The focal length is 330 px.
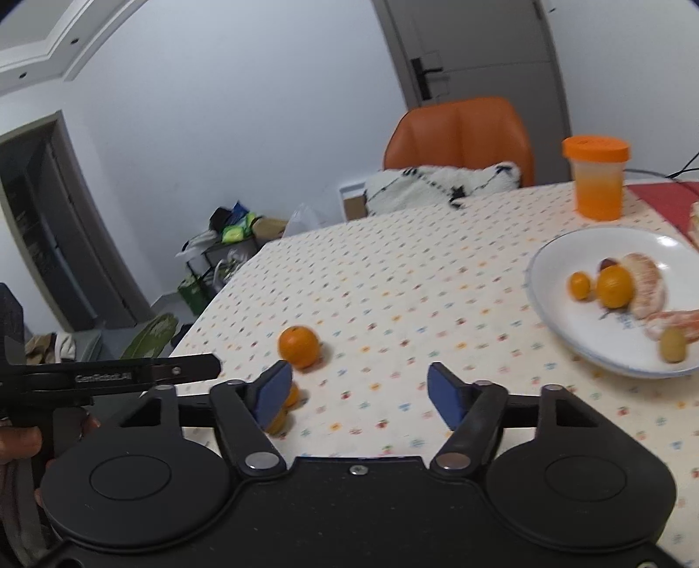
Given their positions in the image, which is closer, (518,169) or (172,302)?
(518,169)

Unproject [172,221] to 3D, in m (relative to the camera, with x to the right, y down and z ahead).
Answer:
(-1.373, -0.495, 2.087)

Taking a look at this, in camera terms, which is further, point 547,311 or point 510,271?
point 510,271

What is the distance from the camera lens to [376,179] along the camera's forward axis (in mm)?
959

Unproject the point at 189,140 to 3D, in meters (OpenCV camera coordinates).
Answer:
(-1.081, -0.946, 1.730)

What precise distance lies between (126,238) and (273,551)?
2894 mm

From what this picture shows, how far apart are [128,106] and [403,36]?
6.171 ft

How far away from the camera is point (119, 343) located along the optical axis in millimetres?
2277

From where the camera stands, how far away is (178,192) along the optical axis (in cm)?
194.2

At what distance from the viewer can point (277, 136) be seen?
166.7 cm

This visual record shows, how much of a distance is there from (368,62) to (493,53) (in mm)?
652

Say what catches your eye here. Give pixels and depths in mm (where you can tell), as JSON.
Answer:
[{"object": "large orange", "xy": [298, 347], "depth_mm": 286}, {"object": "white plate", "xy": [568, 323]}]

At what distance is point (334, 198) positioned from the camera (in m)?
1.83

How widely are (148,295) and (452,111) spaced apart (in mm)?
2659

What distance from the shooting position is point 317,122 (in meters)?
1.60

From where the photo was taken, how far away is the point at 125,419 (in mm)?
60

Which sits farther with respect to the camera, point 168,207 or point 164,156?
point 168,207

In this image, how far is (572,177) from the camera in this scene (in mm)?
1491
